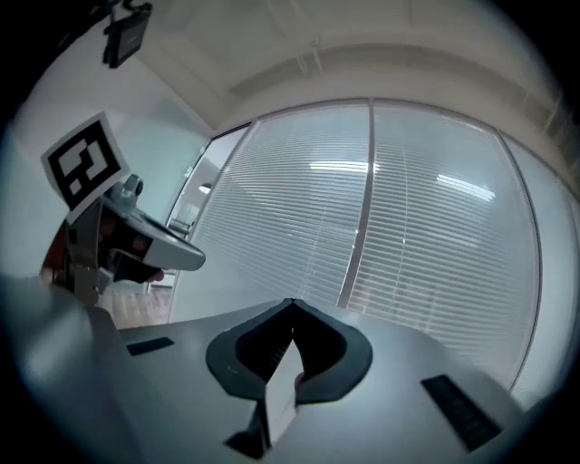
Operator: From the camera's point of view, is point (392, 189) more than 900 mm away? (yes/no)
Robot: no
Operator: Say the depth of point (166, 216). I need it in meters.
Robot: The camera is 1.359 m from point (166, 216).
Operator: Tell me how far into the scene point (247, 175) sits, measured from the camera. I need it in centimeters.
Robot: Around 86.2 cm.
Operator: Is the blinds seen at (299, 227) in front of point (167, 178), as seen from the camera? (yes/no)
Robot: yes
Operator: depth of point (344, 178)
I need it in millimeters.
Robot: Looks like 570 mm.
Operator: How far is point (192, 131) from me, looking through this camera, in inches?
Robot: It's roughly 58.5 in from the lens.
